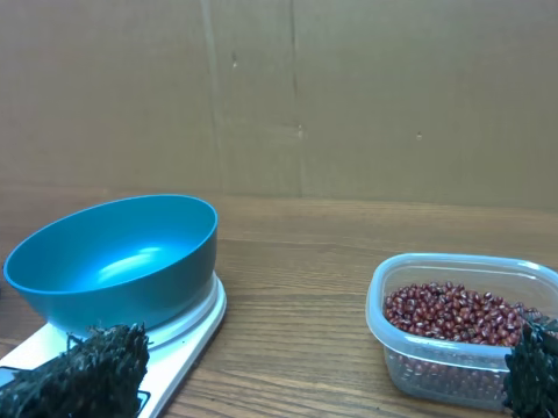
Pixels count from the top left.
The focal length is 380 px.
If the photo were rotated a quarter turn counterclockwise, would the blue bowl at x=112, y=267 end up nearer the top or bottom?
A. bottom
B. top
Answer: A. bottom
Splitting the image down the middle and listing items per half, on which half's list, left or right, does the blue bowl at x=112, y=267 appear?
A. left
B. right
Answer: A. left
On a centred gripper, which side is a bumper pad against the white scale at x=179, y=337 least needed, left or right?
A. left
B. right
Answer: B. right
